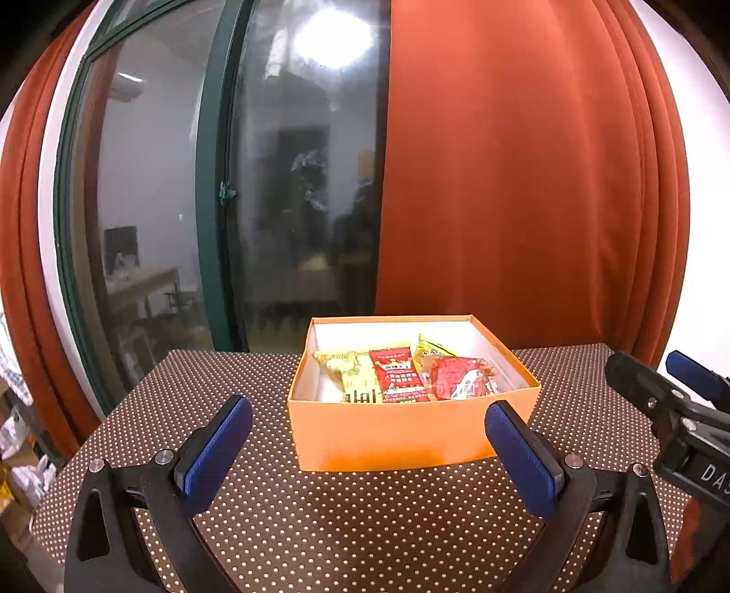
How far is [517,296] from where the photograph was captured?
1.818 ft

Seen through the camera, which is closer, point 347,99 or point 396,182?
point 396,182

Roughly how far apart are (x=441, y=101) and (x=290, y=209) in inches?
17.45

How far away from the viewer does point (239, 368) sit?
0.525 m

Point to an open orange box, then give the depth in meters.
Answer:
(388, 434), 0.281 meters

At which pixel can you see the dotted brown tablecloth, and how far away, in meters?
[347,525], 0.238 meters

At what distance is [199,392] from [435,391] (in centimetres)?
41.2

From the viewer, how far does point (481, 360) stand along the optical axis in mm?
349

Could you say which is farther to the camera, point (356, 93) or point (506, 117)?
point (356, 93)

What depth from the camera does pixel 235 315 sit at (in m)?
0.729

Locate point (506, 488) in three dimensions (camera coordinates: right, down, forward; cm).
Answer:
(17.0, 21.4, 26.7)

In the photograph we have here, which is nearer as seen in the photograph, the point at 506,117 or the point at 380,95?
the point at 506,117

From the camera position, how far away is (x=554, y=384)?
0.462 m

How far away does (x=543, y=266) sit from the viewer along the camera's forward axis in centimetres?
52.3

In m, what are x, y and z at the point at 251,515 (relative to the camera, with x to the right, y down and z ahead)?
(-0.131, 0.223, 0.235)

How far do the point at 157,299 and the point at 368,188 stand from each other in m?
0.799

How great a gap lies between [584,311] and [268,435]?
29.76 inches

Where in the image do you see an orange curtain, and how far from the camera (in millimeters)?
[502, 183], 451 millimeters

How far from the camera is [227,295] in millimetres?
679

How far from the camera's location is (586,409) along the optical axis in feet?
1.246
